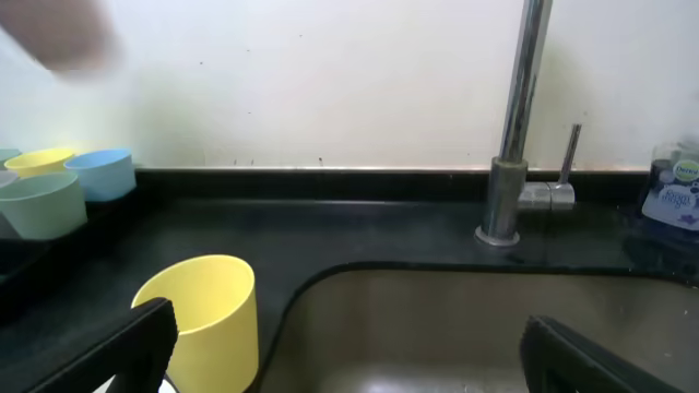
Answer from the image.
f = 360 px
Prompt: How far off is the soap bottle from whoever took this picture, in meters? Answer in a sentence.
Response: Measured from the camera, the soap bottle is 0.347 meters away.

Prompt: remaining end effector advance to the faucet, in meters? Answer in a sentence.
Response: Looking down the gripper's axis, the fingertips are behind the faucet by 0.251 meters.

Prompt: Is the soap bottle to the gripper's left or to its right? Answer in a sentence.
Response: Relative to the gripper, the soap bottle is on the right.

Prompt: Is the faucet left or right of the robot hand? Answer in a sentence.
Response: In the photo, the faucet is found to the right of the gripper.

